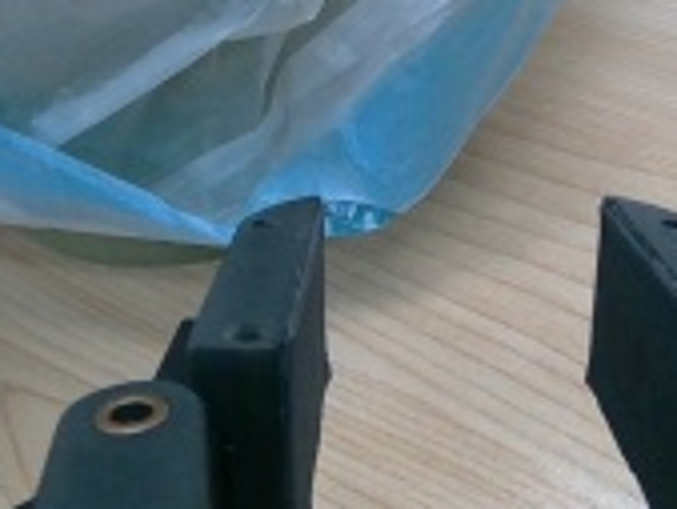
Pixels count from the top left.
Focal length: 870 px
Estimate depth: point (54,198).
(A) 19 cm
(B) 38 cm
(A)
How much distance separates the camera from point (482,138)?
(A) 24 cm
(B) 44 cm
(A)
Distance of point (410,58) relative to point (162,158)?
(A) 6 cm
(B) 3 cm
(A)
In this picture, how far from the camera is point (410,58)?
(A) 27 cm
(B) 39 cm
(C) 18 cm
(C)
Any idea how far point (54,198) is from point (446,394)?
(A) 10 cm
(B) 15 cm
(A)
